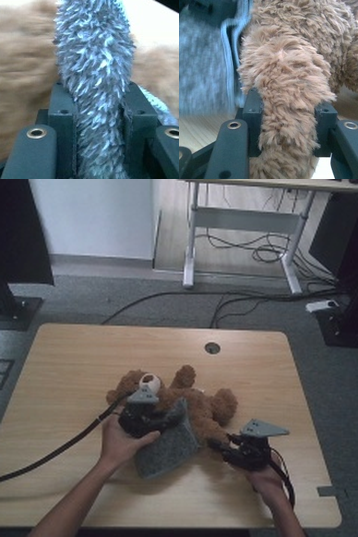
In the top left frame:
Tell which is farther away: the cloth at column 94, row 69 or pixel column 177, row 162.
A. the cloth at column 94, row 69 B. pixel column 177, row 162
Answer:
A
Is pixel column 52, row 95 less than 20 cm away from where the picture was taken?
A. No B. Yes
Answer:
B
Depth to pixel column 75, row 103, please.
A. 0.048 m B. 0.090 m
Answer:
B
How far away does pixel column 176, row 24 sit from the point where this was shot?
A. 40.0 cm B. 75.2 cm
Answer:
A
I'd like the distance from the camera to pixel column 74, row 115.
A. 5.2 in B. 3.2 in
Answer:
B
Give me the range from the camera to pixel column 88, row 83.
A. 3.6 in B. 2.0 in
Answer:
A
